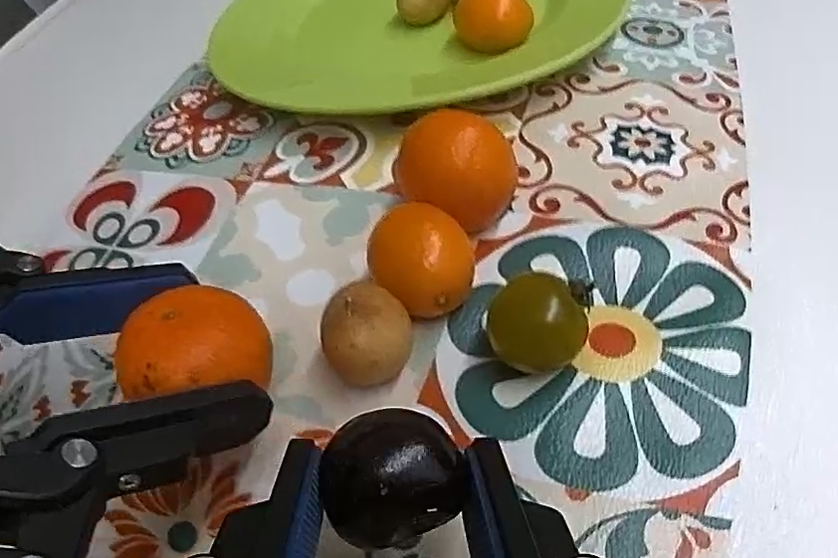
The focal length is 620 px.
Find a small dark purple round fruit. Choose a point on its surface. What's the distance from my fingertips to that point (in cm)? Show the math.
Where the fingertips would meet: at (397, 458), depth: about 12.9 cm
Small dark purple round fruit: at (394, 478), depth: about 10.7 cm
Forward = object depth - fingertip depth = 10.7 - 12.9 = -2.2 cm
Right of the fingertips: about -0.1 cm
Down from the fingertips: about -0.2 cm
Total distance = sqrt(forward^2 + right^2 + down^2) = sqrt((-2.2)^2 + (-0.1)^2 + (-0.2)^2) = 2.2 cm
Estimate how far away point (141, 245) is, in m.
0.240
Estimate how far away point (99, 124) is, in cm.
31.5
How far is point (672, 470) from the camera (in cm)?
14.5
